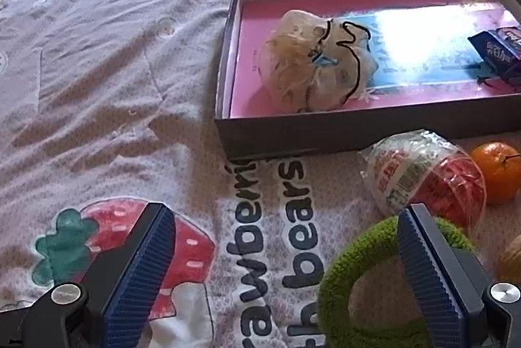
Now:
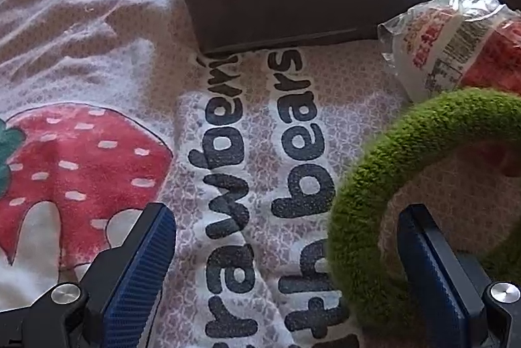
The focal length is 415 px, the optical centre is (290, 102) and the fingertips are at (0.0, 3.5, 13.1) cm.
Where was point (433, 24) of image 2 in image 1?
[391, 163]
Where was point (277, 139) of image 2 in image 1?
[286, 234]
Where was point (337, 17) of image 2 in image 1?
[328, 140]
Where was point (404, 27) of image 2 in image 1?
[373, 159]
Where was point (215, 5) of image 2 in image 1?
[237, 130]
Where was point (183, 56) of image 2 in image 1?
[214, 163]
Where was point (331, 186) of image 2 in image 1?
[321, 268]
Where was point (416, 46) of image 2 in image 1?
[380, 176]
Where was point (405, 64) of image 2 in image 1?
[373, 186]
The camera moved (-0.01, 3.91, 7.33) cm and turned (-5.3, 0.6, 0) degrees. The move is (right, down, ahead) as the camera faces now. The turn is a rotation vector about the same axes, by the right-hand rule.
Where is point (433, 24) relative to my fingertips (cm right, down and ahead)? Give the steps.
Same point in image 1: (391, 163)
Lens distortion: small
Without the rotation = (391, 163) rotated by (5.3, -0.6, 0) degrees = (385, 124)
Shift in y = 124 − 24 = 100 px
Pixels from centre = 124 − 102 = 22 px
Depth = (focal length × move down − pixels from centre × move ahead) / shift = (415 × 3.91 − 22 × 7.33) / 100 = (1622.65 − 161.26) / 100 = 1461.39 / 100 = 14.6 cm
Right of the camera ≈ 5.3 cm
Down from the camera ≈ -2.9 cm
Offset = (right, down, depth) − fingertips = (5.3, -2.9, 14.6) − (0.0, 3.5, 13.1) = (5.3, -6.4, 1.5) cm
If I closed now, would that point be between the fingertips? no
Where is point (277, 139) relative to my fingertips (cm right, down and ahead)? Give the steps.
Same point in image 1: (286, 234)
Lens distortion: too large to triangulate
Depth ≈ 15.9 cm
Right of the camera = (x − centre x) × depth / focal length = (277 − 290) × 15.9 / 415 = -0.5 cm
Down from the camera = (y − centre y) × depth / focal length = (139 − 102) × 15.9 / 415 = 1.4 cm
Offset = (right, down, depth) − fingertips = (-0.5, 1.4, 15.9) − (0.0, 3.5, 13.1) = (-0.5, -2.1, 2.8) cm
If I closed now, would that point be between the fingertips? no
